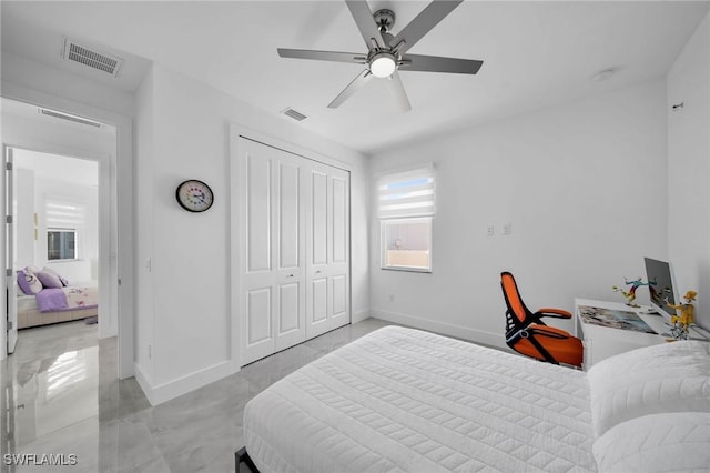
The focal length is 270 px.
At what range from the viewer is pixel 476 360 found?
1.59 metres

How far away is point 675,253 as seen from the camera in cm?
223

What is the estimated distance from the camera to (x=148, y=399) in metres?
2.20

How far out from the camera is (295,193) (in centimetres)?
332

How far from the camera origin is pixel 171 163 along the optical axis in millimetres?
2275

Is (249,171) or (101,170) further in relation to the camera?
(101,170)

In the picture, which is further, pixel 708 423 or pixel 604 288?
pixel 604 288

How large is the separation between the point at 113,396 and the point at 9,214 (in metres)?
2.53

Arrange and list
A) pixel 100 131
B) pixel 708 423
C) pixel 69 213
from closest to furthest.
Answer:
pixel 708 423, pixel 100 131, pixel 69 213

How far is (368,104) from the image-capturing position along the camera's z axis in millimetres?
2852

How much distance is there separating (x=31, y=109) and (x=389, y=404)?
13.9 feet

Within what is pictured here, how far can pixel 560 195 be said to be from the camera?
9.45 ft

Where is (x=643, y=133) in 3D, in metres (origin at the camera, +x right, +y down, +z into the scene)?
(2.68, -0.95, 2.48)

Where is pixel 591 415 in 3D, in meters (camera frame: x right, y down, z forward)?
(0.95, 0.72, 1.07)

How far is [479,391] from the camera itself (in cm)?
127

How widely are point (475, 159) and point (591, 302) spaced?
198 centimetres

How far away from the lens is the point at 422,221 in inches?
158

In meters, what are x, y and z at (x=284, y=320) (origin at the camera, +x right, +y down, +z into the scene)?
(-0.85, 1.01, 3.21)

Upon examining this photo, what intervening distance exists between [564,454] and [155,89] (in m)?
3.28

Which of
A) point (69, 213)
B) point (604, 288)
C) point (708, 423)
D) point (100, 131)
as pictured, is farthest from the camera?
point (69, 213)

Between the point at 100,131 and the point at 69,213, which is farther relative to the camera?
the point at 69,213

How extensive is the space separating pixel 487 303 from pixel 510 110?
227 centimetres

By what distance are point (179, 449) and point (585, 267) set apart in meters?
3.79
